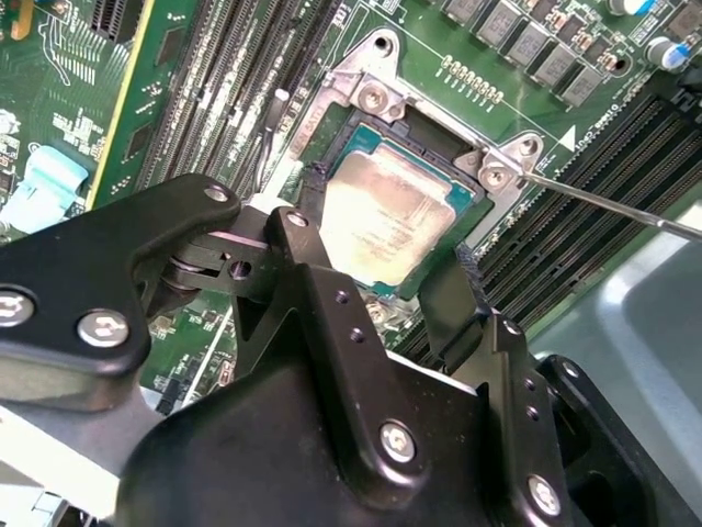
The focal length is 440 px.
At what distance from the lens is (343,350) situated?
7.3cm

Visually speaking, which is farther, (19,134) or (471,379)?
(19,134)

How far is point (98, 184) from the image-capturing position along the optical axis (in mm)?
116

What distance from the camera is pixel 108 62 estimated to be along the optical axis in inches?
5.09

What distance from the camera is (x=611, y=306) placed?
0.16 metres

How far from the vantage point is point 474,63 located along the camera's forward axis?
125mm

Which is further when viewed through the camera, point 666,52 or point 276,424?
point 666,52

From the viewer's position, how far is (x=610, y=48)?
0.399 feet

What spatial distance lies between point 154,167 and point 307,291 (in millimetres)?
89

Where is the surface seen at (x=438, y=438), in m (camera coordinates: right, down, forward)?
(0.016, 0.031, 0.076)

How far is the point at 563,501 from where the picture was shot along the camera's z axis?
0.07m

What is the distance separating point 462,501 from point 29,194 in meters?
0.16

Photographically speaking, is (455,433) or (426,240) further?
(426,240)

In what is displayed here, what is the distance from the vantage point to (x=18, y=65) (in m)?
0.13

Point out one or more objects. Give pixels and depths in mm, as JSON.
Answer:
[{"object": "dull square cpu", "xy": [384, 210], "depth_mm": 144}]

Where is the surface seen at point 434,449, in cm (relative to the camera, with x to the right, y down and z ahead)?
(1.4, 3.2, 7.3)

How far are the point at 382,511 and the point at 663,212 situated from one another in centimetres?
14.8

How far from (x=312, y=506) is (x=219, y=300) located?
0.14 metres
